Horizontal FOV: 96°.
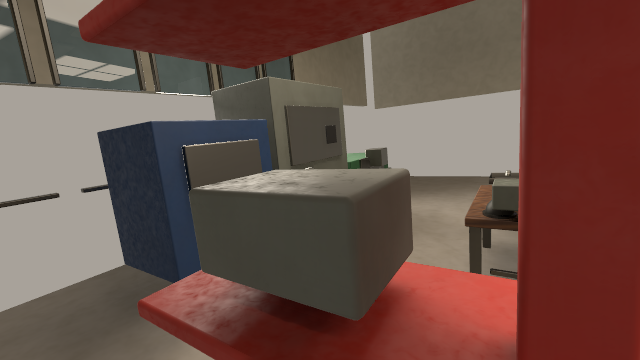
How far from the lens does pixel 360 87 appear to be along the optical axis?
10026 millimetres

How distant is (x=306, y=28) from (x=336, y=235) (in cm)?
52.6

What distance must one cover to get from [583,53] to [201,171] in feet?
7.936

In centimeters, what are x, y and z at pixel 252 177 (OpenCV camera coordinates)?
(-18.7, -0.7, 79.5)

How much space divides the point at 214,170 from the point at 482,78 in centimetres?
1075.3

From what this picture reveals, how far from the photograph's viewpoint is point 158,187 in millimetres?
2190

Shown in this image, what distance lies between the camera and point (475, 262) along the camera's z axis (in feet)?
9.041

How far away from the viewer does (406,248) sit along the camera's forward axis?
679 millimetres

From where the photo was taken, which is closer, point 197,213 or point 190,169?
point 197,213

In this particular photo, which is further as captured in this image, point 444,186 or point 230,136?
point 444,186

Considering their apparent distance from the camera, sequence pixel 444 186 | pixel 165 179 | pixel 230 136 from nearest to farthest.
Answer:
pixel 165 179 < pixel 230 136 < pixel 444 186

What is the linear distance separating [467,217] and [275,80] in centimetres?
240.3

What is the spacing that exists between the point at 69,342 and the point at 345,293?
141.96 inches

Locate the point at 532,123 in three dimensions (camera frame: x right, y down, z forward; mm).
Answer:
(254, -68, 344)

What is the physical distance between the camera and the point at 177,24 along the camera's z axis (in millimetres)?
617

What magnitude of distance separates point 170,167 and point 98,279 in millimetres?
3139

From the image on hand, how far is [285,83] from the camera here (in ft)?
10.803

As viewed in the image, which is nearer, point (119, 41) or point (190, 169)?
point (119, 41)

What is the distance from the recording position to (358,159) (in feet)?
15.639

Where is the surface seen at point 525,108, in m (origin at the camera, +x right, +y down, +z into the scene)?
(0.249, -0.087, 0.348)

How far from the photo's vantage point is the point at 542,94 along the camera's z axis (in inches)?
13.12

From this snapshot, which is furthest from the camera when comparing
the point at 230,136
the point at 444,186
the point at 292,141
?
the point at 444,186

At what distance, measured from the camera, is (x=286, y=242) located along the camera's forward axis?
0.538 metres
